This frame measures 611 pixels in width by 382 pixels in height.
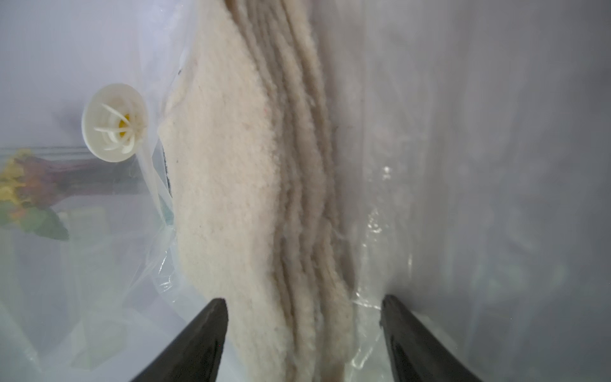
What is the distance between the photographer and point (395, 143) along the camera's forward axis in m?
0.084

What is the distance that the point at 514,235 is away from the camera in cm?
6.2

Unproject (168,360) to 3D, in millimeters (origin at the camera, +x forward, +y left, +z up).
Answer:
(62, 39, -47)

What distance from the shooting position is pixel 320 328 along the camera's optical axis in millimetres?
103

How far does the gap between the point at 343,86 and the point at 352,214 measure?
0.173 ft

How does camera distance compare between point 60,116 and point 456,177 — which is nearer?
point 456,177

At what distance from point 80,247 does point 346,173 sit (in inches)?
26.00

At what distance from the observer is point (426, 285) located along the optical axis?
8.3 centimetres

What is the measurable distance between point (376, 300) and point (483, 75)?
0.292ft

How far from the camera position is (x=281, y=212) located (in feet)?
0.326

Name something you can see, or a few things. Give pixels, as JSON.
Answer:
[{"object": "folded cream scarf", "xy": [238, 198]}]

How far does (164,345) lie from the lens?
540 millimetres

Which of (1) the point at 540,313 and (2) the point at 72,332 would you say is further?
(2) the point at 72,332

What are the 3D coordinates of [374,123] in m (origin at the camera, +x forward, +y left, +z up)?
(0.088, -0.030, 0.024)

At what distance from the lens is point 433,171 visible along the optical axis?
7.6 cm

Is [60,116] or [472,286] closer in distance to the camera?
[472,286]

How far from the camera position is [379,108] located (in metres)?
0.086

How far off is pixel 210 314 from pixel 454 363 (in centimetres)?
8.1
